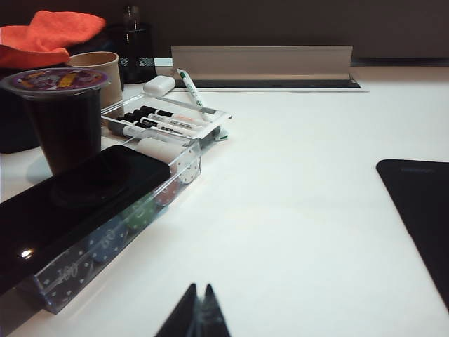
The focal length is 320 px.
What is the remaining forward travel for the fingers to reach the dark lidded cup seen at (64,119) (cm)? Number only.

21.3

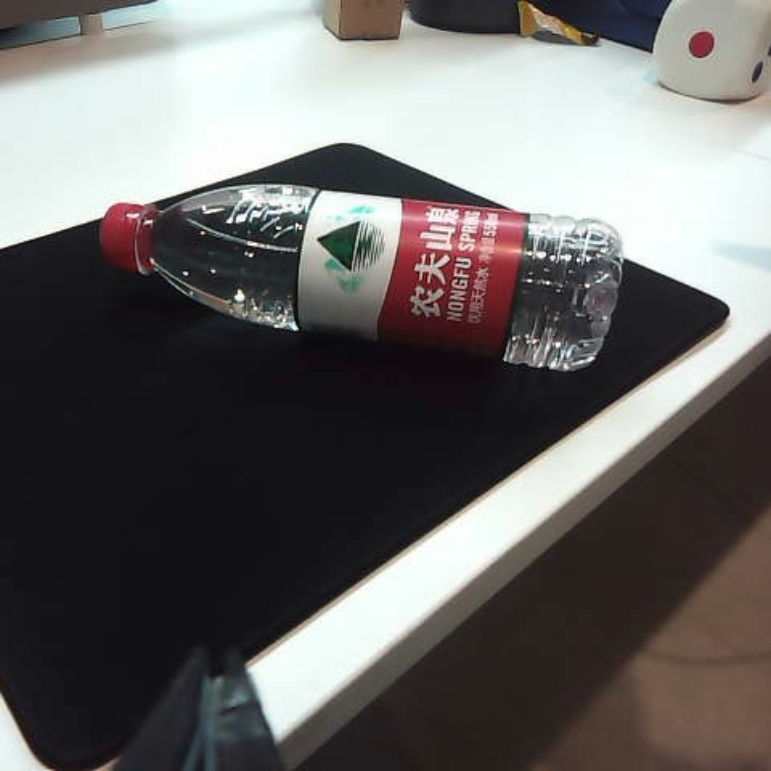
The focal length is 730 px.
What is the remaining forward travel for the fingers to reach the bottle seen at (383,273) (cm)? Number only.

21.5

